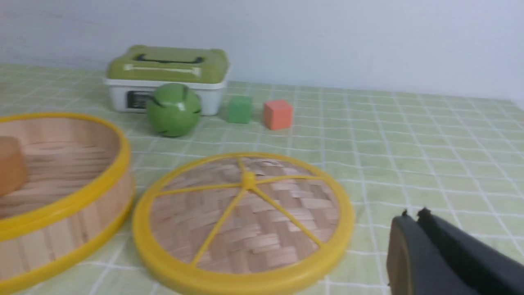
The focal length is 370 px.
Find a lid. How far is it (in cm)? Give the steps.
Pixel: (152, 64)
Edges: (112, 61), (228, 66)
Apparent size = √((228 − 112)² + (66 − 61)²) = 116 px
True size ≈ 18.7 cm
Distance from the camera = focal length × true size ÷ apparent size = 370 × 18.7 ÷ 116 = 59.6 cm
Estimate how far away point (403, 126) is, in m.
0.608
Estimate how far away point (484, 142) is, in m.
0.567
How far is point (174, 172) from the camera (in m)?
0.436
